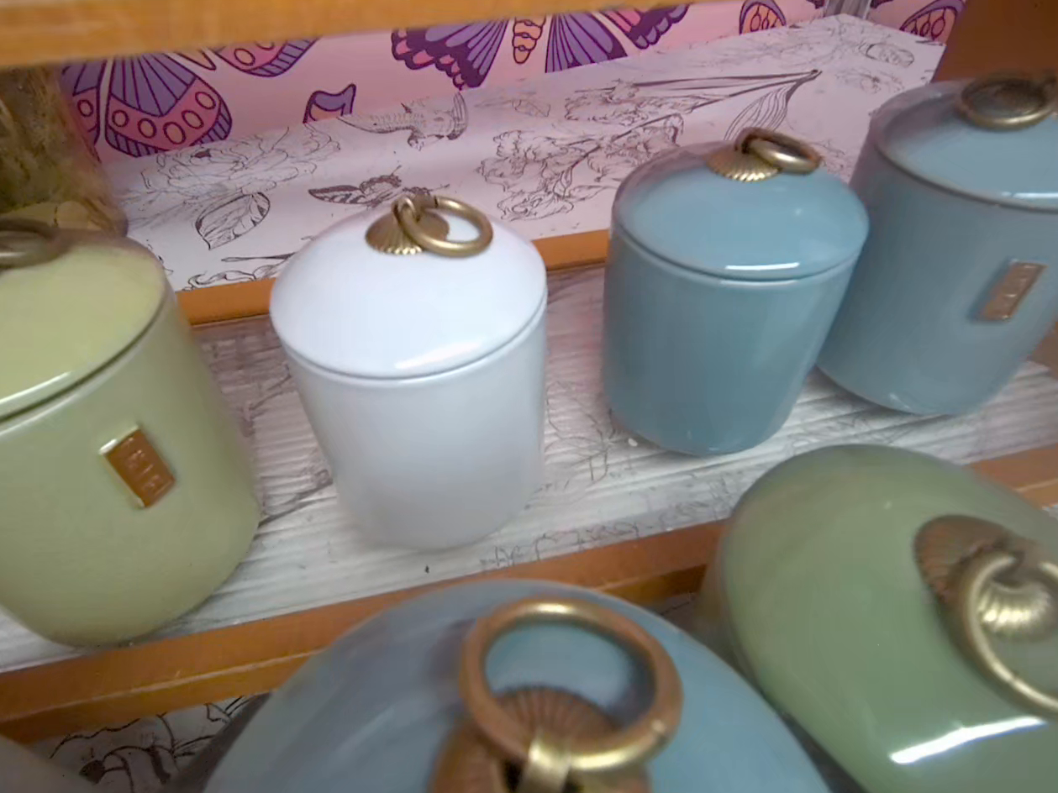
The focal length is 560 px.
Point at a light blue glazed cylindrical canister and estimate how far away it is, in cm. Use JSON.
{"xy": [350, 791], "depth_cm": 5.9}
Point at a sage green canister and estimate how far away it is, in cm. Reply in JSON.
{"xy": [943, 661], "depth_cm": 8.9}
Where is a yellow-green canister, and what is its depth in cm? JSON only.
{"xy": [0, 441], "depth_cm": 11.5}
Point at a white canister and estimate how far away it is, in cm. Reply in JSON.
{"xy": [418, 391], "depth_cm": 13.8}
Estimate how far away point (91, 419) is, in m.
0.125
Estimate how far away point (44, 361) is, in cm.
12.0
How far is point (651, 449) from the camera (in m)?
0.231
